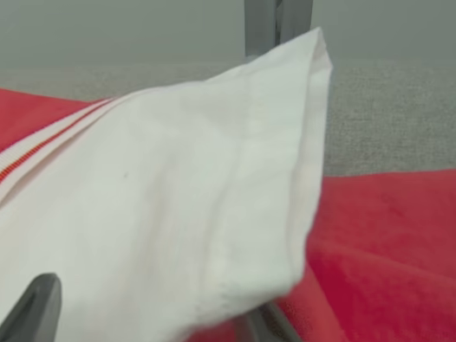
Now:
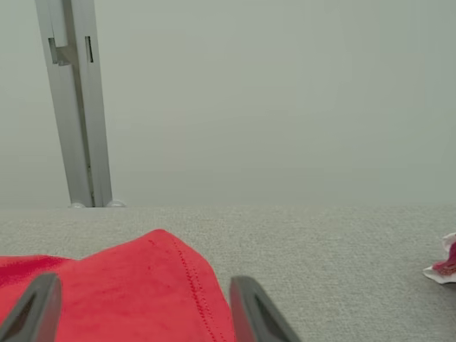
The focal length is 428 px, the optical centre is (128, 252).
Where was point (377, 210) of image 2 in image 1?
out of view
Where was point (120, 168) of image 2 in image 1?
[332, 0]
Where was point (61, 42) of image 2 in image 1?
out of view
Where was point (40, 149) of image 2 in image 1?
out of view
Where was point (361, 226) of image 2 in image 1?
out of view
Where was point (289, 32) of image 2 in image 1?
out of view
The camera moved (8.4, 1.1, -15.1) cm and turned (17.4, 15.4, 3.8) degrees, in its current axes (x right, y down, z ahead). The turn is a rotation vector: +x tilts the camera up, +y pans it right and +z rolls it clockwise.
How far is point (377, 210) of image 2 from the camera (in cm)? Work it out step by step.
Same point in image 1: out of view, so can't triangulate
Depth by eye ≈ 40.0 cm
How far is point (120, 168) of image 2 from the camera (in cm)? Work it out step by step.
Same point in image 1: (332, 0)
Lens distortion: too large to triangulate
Depth by eye ≈ 72.5 cm
